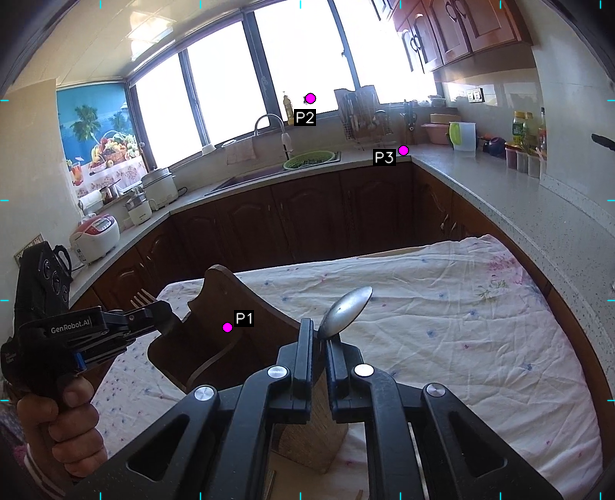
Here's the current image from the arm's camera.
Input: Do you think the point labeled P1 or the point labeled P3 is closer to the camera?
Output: point labeled P1
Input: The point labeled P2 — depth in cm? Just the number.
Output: 144.4
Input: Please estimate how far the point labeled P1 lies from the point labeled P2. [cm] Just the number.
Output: 180.6
